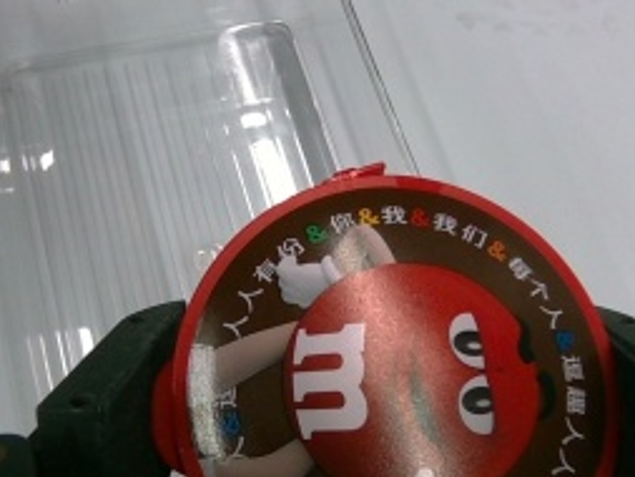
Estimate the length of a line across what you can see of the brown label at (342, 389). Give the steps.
True size ≈ 5.5 cm
Opposite edges: (189, 389), (608, 389)
Size in the image = 608 - 189 = 419 px
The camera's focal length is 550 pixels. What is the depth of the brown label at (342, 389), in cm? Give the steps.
Distance = focal length * true size / size in the image = 550 * 5.5 / 419 = 7.2 cm
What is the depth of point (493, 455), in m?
0.069
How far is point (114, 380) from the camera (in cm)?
6.7
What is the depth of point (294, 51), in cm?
29.7
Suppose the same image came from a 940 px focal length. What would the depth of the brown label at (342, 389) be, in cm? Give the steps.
Distance = focal length * true size / size in the image = 940 * 5.5 / 419 = 12.3 cm
